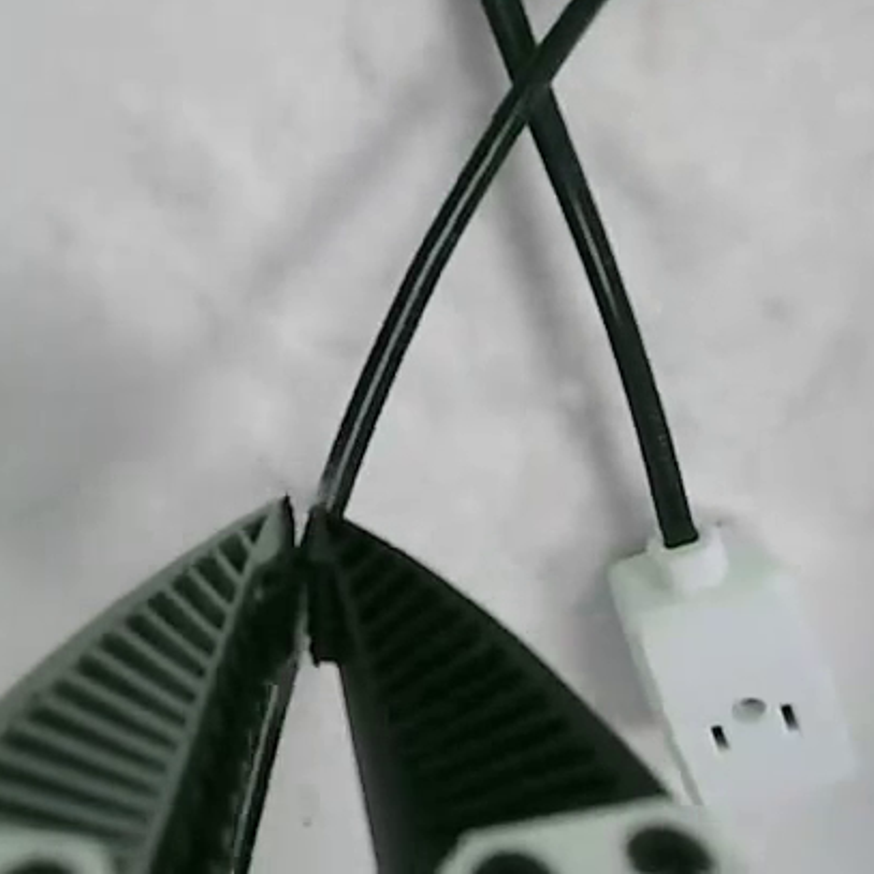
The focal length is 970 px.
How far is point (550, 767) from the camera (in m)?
0.088
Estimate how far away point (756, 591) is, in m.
0.156
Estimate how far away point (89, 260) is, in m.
0.145
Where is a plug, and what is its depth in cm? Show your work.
Position in the image: (724, 649)
Endpoints: (652, 700), (811, 635)
Span in pixels = √((811 - 652)² + (700 - 635)²) = 172 px
Physical span ≈ 2.7 cm
Distance = focal length × physical span / span in pixels = 970 × 2.7 / 172 = 15.2 cm
